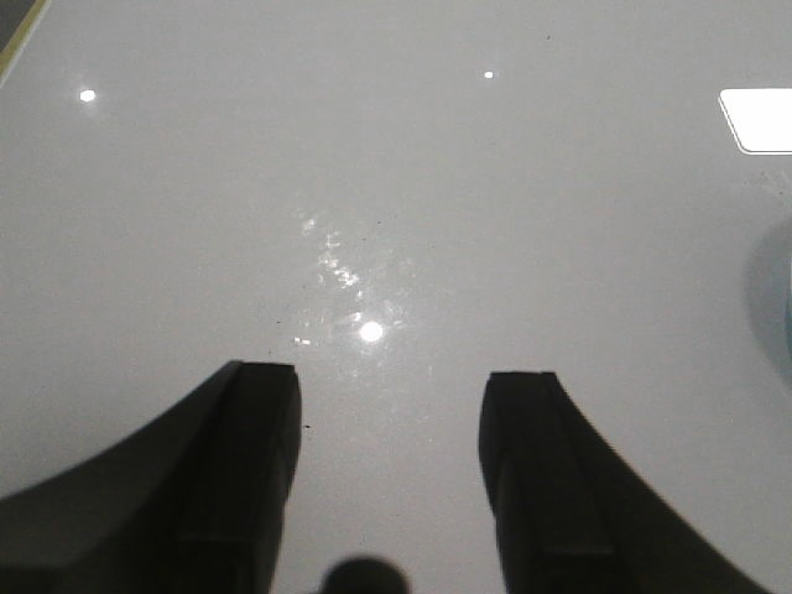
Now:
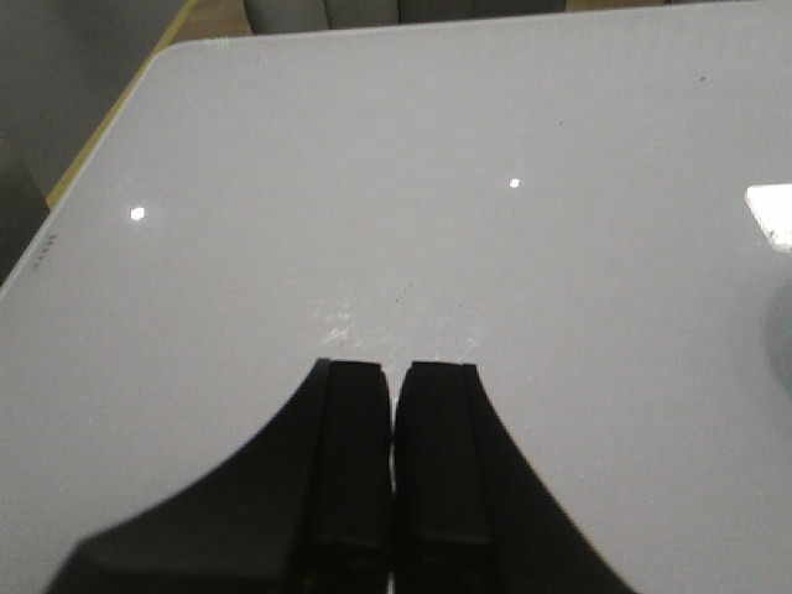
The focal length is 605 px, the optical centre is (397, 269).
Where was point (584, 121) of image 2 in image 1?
[575, 33]
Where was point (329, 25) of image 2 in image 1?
out of view
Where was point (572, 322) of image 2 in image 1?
[550, 268]
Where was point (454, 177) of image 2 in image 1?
[431, 95]
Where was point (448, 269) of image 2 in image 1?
[422, 204]
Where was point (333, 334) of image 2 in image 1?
[297, 275]
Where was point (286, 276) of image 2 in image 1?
[245, 206]
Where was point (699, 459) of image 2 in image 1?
[671, 419]
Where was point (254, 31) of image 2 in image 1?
out of view
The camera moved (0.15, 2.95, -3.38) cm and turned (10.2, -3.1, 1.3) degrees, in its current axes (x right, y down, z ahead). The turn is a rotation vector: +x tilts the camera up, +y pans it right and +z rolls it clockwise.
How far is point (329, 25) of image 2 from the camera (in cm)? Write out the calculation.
Same point in image 1: out of view, so can't triangulate
Estimated depth ≈ 99.5 cm
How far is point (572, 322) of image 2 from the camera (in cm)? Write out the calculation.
Same point in image 1: (550, 268)
Lens distortion: small
Corrected for the turn = (550, 268) rotated by (-10.2, 3.1, -1.3) degrees = (589, 374)
Shift in y = 374 − 322 = 52 px
Pixels from centre = 374 − 269 = 105 px
Depth = (focal length × move down − pixels from centre × move ahead) / shift = (605 × 2.95 − 105 × (-3.38)) / 52 = (1784.75 − (-354.9)) / 52 = 2139.65 / 52 = 41.1 cm
